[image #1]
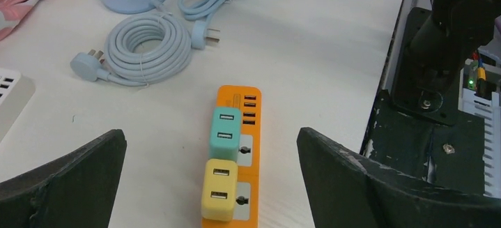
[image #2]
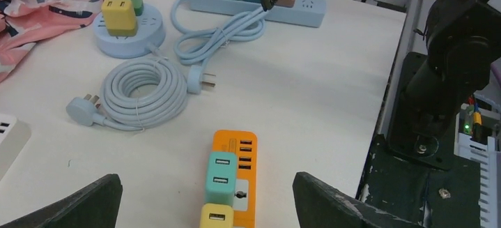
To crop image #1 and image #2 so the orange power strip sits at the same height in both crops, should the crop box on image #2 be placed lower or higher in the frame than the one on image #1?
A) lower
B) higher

A

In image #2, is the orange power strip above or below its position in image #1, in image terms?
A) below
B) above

A

